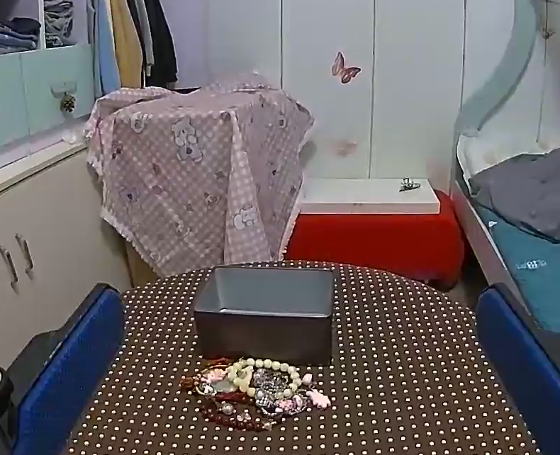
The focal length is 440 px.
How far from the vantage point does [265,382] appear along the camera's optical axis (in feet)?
1.393

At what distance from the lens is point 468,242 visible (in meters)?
1.577

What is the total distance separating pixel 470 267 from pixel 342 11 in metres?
1.238

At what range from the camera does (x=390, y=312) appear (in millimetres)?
526

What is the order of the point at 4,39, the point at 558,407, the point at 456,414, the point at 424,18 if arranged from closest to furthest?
the point at 558,407, the point at 456,414, the point at 4,39, the point at 424,18

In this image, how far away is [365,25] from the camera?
1665 mm

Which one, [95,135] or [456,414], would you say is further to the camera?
[95,135]

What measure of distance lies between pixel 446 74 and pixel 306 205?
0.826m

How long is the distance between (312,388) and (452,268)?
1.429 meters

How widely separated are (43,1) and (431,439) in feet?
4.497

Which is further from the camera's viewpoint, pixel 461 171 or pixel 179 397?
pixel 461 171

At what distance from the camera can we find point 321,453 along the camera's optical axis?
0.344 m

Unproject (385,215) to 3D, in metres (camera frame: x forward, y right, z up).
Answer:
(1.656, 0.404, 0.041)

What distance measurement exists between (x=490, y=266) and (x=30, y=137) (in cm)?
144.6

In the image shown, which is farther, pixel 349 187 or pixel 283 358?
pixel 349 187

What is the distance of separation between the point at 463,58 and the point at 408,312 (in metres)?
1.523

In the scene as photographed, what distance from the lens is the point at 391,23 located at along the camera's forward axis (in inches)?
64.66

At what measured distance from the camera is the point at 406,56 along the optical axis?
1.690m

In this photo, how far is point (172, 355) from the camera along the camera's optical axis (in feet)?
1.553

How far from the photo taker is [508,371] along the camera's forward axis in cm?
8.9

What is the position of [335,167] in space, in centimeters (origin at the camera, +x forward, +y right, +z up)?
(194.7, 25.0, 26.8)

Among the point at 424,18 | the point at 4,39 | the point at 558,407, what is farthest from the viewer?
the point at 424,18

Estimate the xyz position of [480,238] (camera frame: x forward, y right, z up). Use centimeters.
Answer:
(142.2, 69.8, -5.4)
